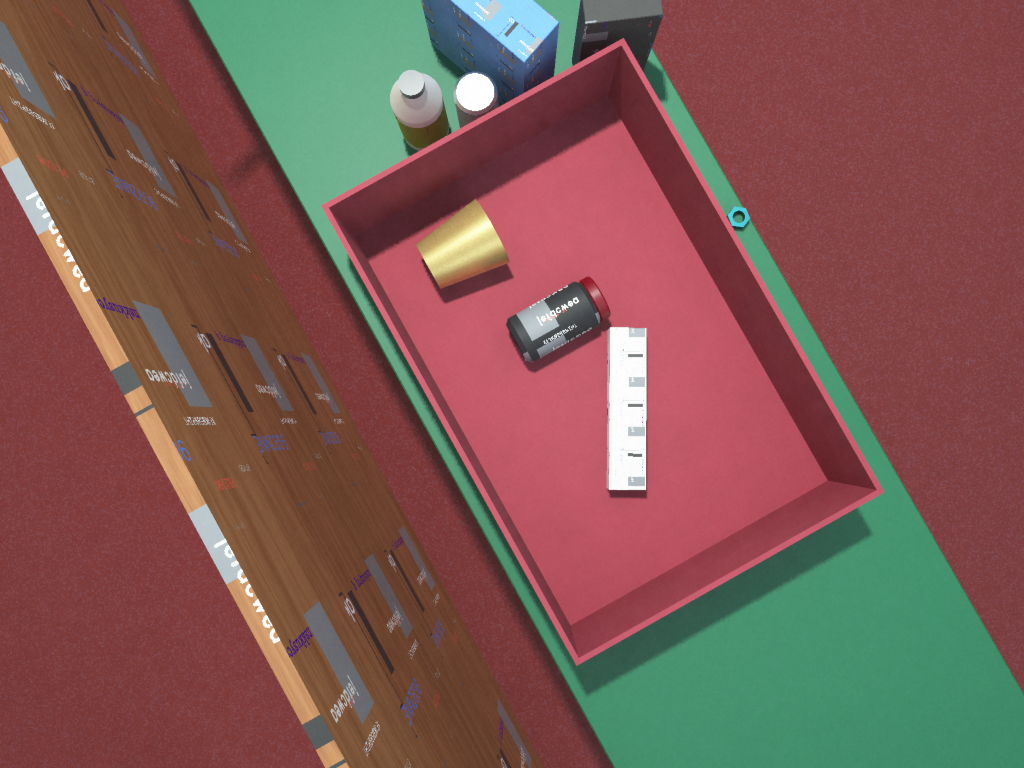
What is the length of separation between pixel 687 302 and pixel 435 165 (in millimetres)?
375

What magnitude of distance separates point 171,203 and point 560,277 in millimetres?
627

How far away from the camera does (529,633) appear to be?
6.268 feet

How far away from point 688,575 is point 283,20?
902 millimetres

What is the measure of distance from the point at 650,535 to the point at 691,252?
0.38 m

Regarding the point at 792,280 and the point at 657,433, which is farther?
the point at 792,280

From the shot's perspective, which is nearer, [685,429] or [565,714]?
[685,429]

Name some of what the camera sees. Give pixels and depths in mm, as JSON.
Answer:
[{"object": "box", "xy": [616, 26], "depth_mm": 1064}, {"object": "cup", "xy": [463, 247], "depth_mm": 1147}]

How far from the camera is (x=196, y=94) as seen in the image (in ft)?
6.44

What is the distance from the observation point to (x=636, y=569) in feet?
3.98

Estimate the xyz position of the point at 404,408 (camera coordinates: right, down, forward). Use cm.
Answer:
(-22.4, 5.1, 193.1)

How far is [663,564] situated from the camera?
1213 millimetres

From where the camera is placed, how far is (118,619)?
191.8 centimetres

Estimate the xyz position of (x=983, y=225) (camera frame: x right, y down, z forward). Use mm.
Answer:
(986, -331, 1937)

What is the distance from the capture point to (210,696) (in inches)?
75.22

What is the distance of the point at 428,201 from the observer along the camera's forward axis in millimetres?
1235

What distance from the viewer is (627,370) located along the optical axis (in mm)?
1188

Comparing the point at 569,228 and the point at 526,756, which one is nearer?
the point at 569,228
